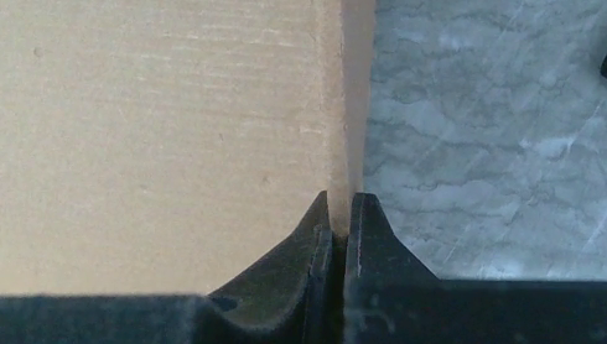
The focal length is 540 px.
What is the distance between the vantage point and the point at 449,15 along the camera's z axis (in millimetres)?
170

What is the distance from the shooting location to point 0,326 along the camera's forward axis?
0.116ft

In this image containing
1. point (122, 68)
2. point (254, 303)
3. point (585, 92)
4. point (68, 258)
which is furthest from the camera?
point (68, 258)

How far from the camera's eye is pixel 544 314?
0.103 feet

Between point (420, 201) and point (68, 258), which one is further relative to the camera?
point (68, 258)

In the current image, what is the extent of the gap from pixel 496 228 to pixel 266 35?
0.329 ft

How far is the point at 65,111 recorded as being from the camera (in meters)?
0.195

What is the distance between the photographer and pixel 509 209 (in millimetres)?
178

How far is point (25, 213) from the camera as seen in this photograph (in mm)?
214

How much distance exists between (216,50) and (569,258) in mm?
136

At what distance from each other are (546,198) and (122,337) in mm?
168

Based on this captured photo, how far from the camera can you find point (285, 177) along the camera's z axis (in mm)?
181

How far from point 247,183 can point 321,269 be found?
99mm

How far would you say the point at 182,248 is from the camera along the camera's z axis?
20.2cm

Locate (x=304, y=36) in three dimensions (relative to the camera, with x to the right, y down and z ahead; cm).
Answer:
(0.0, -4.2, 16.4)

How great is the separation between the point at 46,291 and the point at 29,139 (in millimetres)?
61

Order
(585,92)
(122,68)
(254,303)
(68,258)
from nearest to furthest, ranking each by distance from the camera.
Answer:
(254,303)
(585,92)
(122,68)
(68,258)

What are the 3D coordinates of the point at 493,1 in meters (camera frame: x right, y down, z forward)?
(0.062, -0.055, 0.165)

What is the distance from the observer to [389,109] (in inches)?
7.16

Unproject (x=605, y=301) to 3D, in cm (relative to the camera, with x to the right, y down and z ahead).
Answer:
(1.9, 0.8, 3.2)

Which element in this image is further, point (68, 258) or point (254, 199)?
point (68, 258)

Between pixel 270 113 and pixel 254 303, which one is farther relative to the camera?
pixel 270 113

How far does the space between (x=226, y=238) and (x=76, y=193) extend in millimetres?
58
